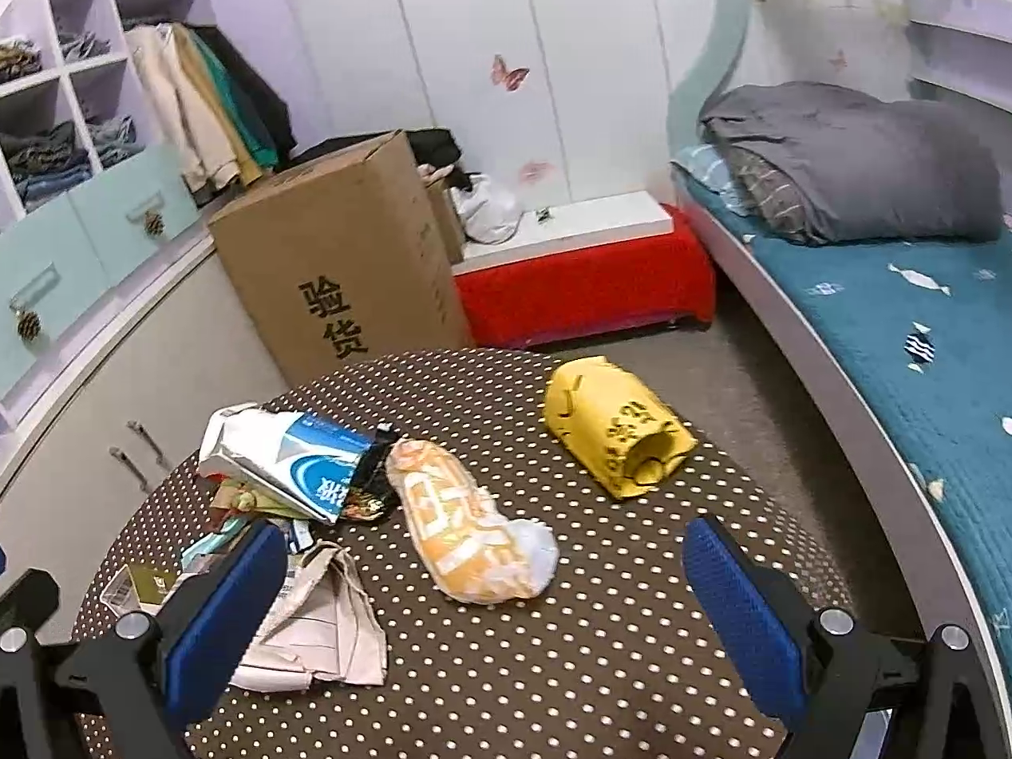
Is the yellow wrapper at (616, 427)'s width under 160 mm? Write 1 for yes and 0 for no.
1
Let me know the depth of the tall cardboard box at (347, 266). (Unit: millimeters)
approximately 1038 mm
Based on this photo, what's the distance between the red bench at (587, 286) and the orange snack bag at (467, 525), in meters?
approximately 1.256 m
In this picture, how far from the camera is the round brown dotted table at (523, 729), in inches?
approximately 7.7 in
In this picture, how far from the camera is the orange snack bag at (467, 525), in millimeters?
approximately 264 mm
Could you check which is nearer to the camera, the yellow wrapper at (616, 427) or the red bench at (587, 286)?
the yellow wrapper
